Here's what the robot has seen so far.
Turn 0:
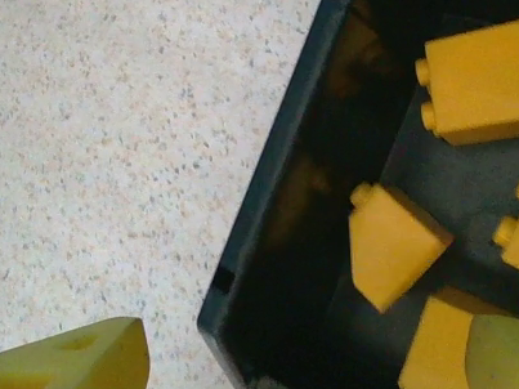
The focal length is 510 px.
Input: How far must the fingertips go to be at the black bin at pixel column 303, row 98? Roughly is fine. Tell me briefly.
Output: Approximately 0.07m.
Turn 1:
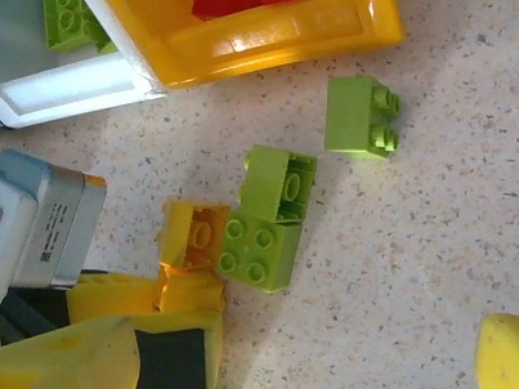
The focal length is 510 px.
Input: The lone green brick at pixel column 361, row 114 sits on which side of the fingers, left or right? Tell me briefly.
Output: My answer: right.
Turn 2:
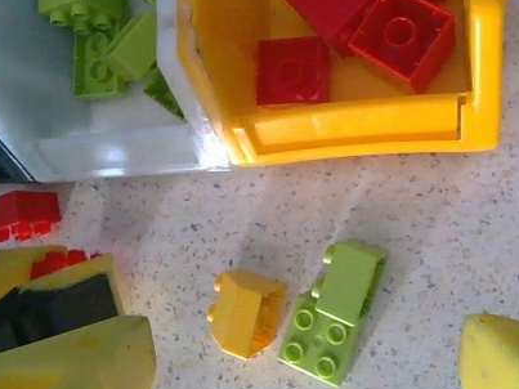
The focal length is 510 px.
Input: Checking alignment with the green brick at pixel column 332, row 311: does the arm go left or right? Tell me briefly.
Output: Right, I think.
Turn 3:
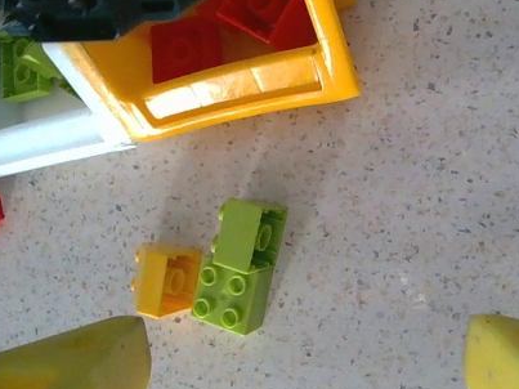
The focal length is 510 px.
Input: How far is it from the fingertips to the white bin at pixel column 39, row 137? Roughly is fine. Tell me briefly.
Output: About 0.23m straight-line.
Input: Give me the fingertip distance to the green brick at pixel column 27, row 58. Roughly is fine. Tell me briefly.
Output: The fingertips are 0.29m from the green brick at pixel column 27, row 58.
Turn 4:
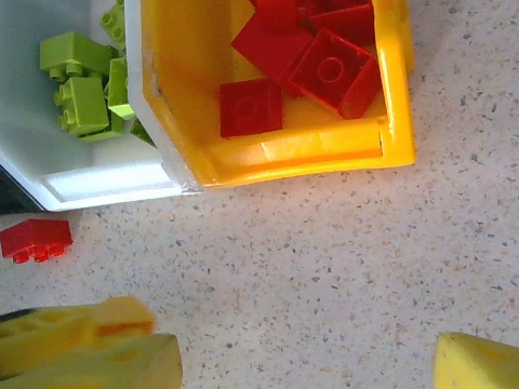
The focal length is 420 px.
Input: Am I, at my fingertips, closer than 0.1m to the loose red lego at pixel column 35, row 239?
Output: No
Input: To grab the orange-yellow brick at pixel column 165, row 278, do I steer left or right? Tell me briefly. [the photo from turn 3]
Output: I'm going with left.
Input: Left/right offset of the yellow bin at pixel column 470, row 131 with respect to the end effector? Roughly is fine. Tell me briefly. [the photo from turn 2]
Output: About 0.07m to the right, I think.
